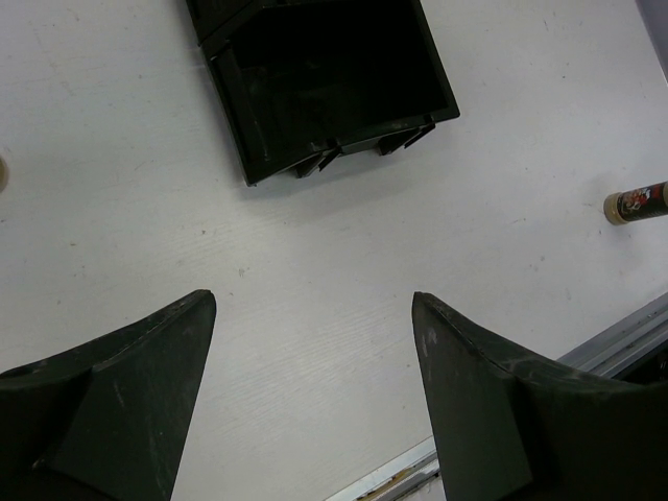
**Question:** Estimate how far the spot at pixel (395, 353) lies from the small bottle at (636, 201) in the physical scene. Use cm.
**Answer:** The distance from the small bottle at (636, 201) to the spot at pixel (395, 353) is 33.7 centimetres.

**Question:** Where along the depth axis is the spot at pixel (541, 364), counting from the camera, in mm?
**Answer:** The distance between the lens and the spot at pixel (541, 364) is 81 millimetres.

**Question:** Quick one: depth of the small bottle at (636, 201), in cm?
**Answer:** From the lens, the small bottle at (636, 201) is about 46.2 centimetres away.

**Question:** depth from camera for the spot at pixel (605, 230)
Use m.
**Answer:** From where the picture was taken, the spot at pixel (605, 230) is about 0.491 metres away.

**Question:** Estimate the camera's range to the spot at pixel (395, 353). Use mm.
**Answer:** From where the picture was taken, the spot at pixel (395, 353) is about 378 millimetres away.

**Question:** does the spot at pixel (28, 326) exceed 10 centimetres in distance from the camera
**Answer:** yes

